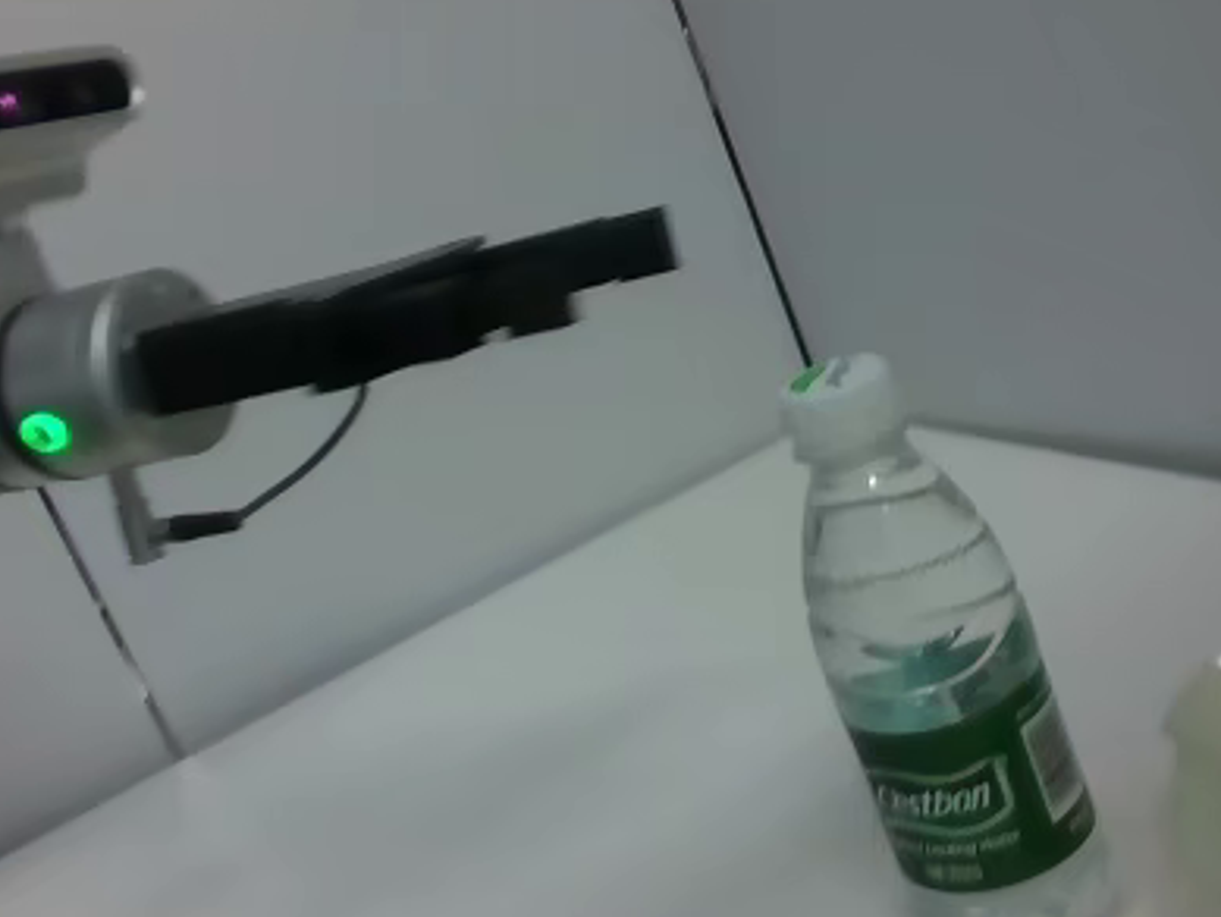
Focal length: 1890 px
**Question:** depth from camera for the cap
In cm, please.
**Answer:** 49.5 centimetres

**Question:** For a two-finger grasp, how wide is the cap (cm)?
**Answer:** 3.1 centimetres

